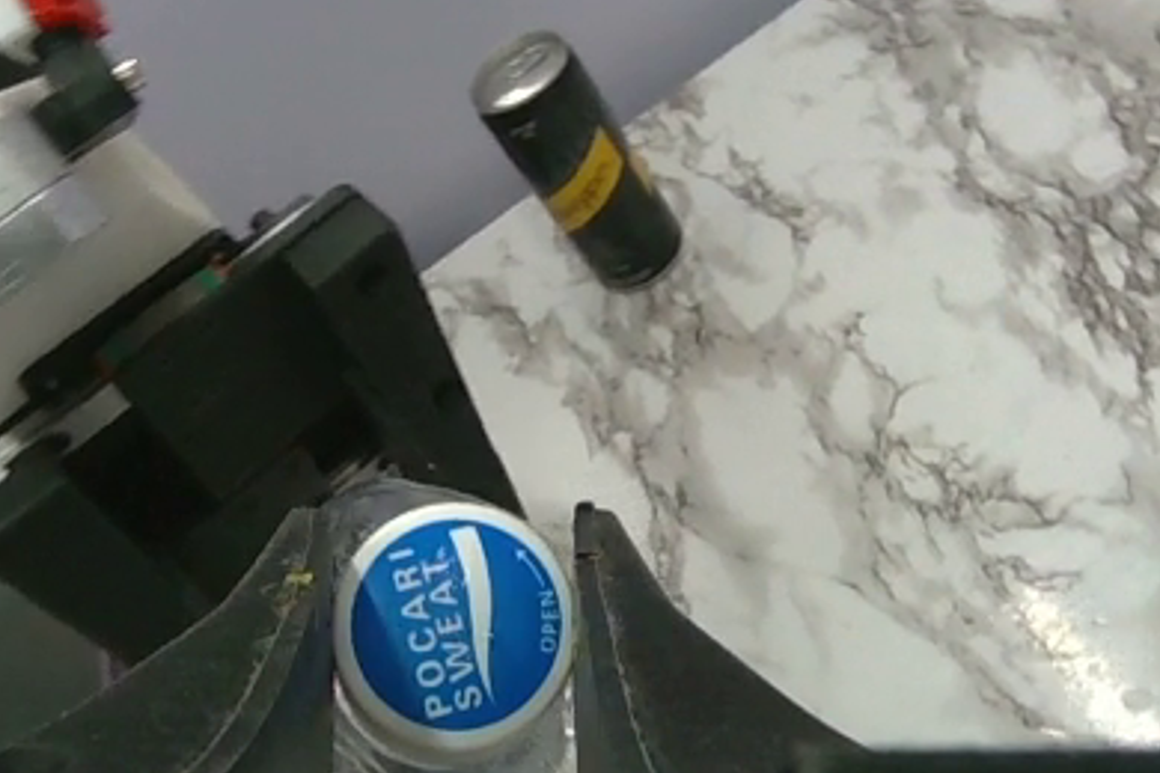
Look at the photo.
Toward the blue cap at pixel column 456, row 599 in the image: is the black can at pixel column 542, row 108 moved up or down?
down
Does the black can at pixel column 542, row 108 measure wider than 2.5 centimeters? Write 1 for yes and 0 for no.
1
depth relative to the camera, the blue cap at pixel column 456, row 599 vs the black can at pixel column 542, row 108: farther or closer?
closer
